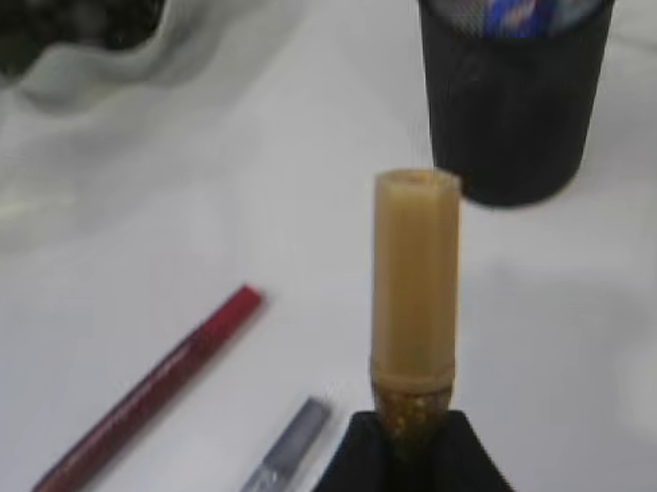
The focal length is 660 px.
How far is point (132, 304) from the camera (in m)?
0.344
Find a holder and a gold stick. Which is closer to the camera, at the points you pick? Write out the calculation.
Holder: at (516, 108), depth ≈ 27.4 cm
Gold stick: at (418, 277), depth ≈ 9.9 cm
Depths: 9.9 < 27.4
Closer: gold stick
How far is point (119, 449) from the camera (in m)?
0.302
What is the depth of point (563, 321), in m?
0.313
